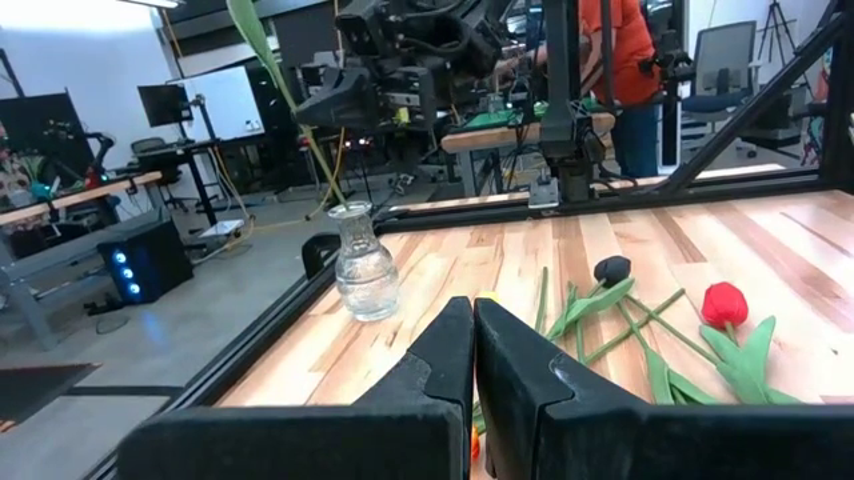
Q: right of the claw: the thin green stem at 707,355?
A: yes
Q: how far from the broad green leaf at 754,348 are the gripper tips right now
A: Distance is 32.3 centimetres.
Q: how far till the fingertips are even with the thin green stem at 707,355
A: Around 19.9 centimetres forward.
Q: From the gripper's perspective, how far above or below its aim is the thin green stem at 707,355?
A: Moving 14.7 centimetres down aligns it.
